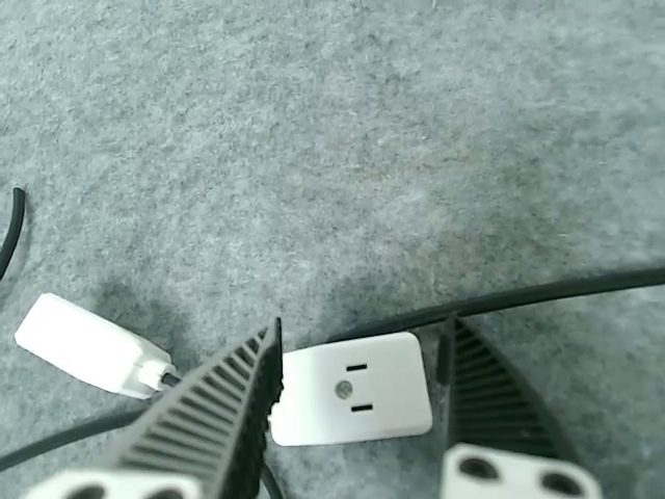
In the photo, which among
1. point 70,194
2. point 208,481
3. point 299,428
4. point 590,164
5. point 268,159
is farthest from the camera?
point 70,194

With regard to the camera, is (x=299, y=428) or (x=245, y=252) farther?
(x=245, y=252)

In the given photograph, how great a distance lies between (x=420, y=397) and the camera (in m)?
0.136

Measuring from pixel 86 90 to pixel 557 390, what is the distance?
0.858 ft

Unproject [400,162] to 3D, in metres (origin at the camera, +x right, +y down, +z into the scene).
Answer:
(0.028, -0.035, 0.189)

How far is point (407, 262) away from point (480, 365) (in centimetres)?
7.4

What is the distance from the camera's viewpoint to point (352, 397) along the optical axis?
0.459 feet

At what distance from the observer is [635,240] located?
0.514ft

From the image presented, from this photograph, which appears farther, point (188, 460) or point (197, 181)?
point (197, 181)

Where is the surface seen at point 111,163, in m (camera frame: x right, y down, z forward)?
(-0.106, -0.042, 0.228)

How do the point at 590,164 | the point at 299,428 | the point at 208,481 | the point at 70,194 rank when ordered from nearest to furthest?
the point at 208,481
the point at 299,428
the point at 590,164
the point at 70,194

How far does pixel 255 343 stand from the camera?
11.2 centimetres

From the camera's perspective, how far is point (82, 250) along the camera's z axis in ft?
0.700

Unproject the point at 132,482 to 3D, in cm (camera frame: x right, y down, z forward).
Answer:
(-3.1, 3.7, 7.4)

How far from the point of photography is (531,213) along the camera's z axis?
168 millimetres

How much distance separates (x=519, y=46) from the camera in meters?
0.195

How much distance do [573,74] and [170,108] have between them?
0.180 metres

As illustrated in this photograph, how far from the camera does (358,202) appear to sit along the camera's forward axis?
0.614 ft

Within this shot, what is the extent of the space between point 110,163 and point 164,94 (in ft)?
0.145

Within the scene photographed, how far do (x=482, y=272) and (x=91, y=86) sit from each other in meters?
0.223

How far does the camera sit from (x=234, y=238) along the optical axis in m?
0.195

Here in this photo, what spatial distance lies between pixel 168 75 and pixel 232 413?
0.203 m

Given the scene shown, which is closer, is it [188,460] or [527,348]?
[188,460]
